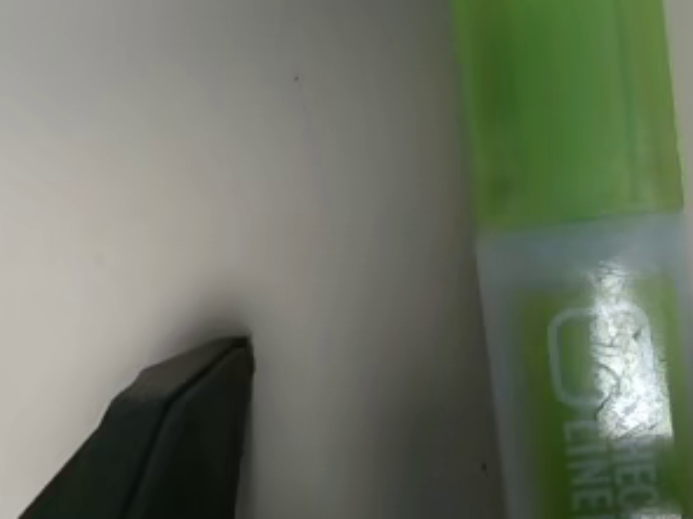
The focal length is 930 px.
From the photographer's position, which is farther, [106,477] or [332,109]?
[332,109]

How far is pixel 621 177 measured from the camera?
10.4cm

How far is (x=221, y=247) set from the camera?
0.410ft

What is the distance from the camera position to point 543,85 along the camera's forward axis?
106mm

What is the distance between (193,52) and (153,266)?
28 mm

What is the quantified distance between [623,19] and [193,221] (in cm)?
6.0

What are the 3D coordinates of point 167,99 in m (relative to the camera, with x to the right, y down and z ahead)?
(-0.023, -0.020, 0.126)

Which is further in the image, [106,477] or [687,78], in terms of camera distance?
[687,78]

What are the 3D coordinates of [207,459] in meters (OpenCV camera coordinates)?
(-0.015, 0.023, 0.106)

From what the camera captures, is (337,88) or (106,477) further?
(337,88)

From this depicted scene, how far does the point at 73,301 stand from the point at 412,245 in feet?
0.15

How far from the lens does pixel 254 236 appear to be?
12.4cm

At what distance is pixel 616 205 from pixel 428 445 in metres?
0.04

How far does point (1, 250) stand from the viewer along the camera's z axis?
0.427ft

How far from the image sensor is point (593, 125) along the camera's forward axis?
0.10 m

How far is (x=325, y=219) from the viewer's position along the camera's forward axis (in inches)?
4.83

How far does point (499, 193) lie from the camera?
10.8cm

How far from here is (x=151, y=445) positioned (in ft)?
0.31

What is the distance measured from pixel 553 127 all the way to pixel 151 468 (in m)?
0.06

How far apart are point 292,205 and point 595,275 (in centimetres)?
4.1

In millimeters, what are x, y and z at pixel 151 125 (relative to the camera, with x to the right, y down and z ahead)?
(-25, -17, 126)
